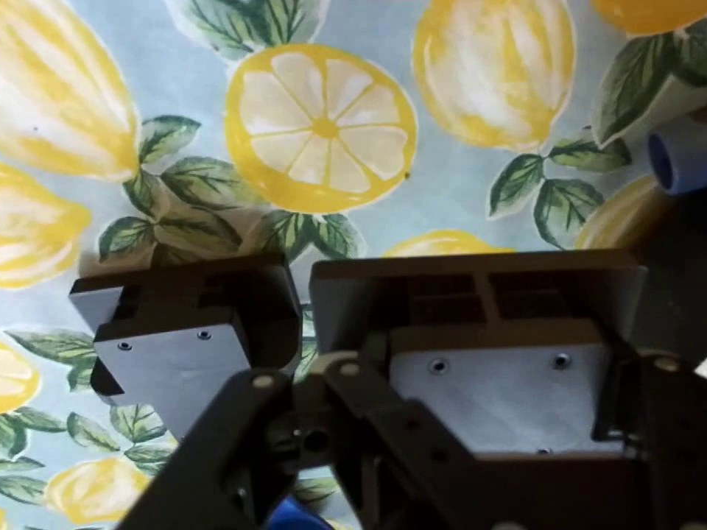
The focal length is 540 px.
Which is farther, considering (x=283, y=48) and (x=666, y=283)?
(x=666, y=283)

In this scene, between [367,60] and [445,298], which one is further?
[367,60]

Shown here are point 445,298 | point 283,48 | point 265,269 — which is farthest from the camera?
point 265,269

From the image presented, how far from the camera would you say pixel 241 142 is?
22.9 centimetres

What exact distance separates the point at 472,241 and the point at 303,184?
0.090m

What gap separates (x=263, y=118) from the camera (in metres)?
0.223

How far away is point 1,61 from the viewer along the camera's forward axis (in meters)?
0.204

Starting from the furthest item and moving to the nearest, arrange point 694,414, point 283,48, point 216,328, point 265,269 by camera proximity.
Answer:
1. point 265,269
2. point 216,328
3. point 283,48
4. point 694,414

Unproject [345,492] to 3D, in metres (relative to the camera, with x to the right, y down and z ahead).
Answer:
(-0.002, 0.050, 0.119)

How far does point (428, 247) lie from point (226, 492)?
0.649 feet

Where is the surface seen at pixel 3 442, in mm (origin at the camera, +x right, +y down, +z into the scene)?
(-219, 112, 351)

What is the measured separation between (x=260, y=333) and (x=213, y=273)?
3.9 centimetres

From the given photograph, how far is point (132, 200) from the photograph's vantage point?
241 mm

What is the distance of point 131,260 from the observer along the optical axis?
264 mm

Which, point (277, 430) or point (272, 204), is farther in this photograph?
point (272, 204)

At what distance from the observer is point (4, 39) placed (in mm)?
199

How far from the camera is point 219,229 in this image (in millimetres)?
256

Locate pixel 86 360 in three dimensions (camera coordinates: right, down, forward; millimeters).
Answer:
(-147, 53, 307)

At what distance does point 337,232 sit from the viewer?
0.261 m

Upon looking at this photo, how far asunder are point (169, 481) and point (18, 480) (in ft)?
1.210

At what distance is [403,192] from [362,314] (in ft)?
0.332

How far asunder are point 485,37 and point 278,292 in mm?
146

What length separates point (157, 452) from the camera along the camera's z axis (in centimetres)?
36.9
